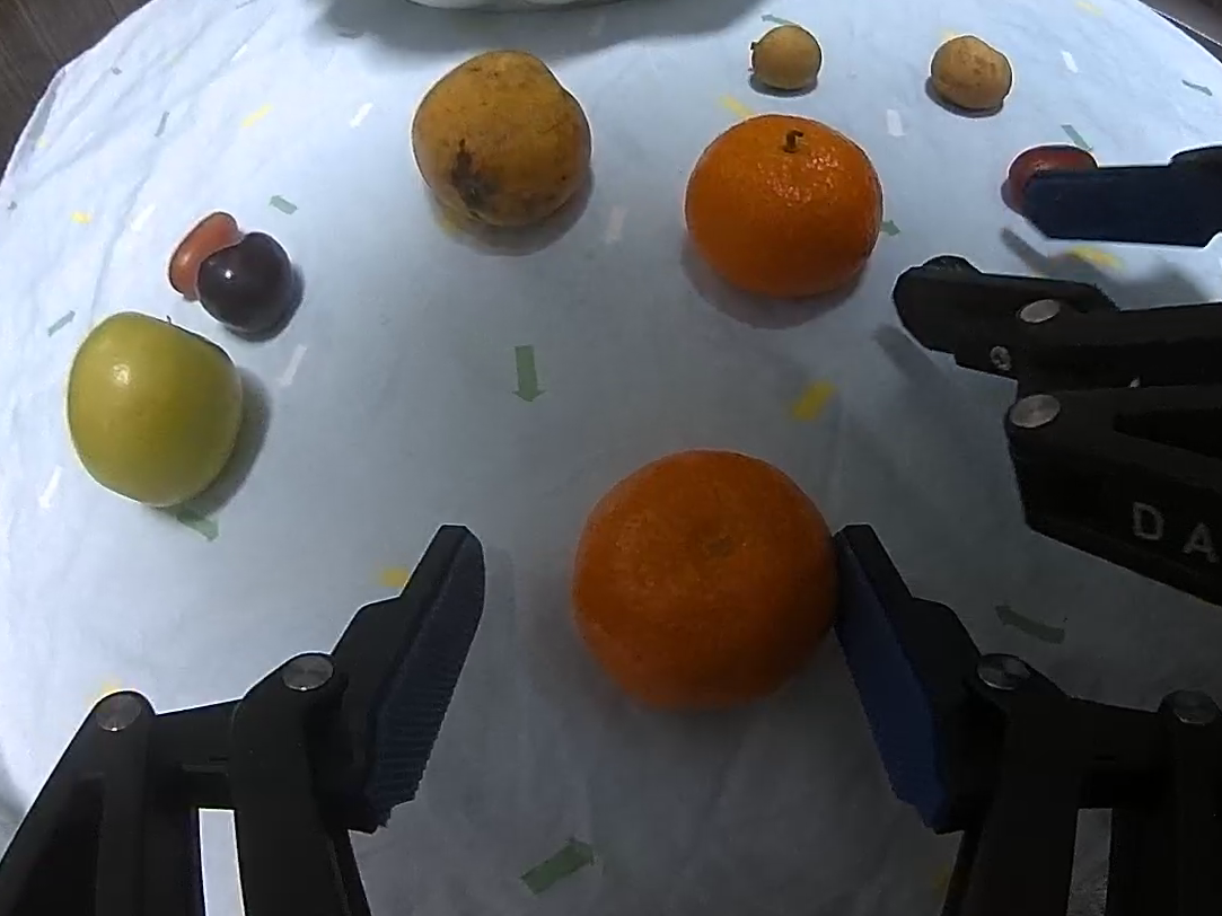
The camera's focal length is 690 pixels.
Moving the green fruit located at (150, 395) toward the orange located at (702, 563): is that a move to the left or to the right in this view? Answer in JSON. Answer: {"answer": "right"}
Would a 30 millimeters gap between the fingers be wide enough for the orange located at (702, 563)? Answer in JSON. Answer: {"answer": false}
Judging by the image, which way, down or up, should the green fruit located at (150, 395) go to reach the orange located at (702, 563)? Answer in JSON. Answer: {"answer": "down"}
